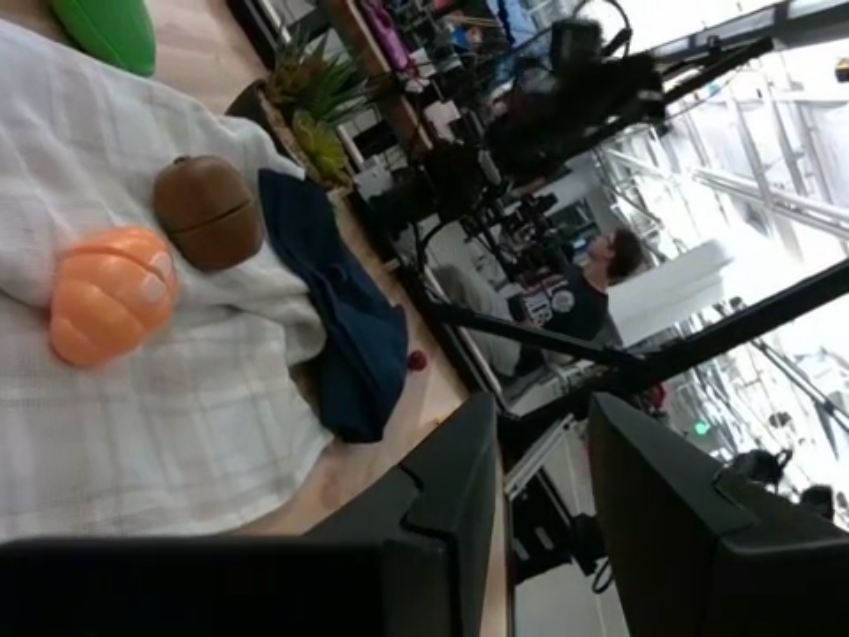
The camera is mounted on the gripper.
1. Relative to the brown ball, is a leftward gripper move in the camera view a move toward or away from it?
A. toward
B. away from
A
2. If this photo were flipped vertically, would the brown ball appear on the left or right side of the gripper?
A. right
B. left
B
